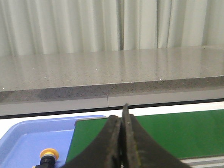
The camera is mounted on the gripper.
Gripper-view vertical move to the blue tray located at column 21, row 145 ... Down
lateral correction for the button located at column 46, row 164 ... Left
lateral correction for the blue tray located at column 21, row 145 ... Left 242 millimeters
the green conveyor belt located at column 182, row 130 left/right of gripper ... Right
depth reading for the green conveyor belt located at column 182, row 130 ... 385 millimeters
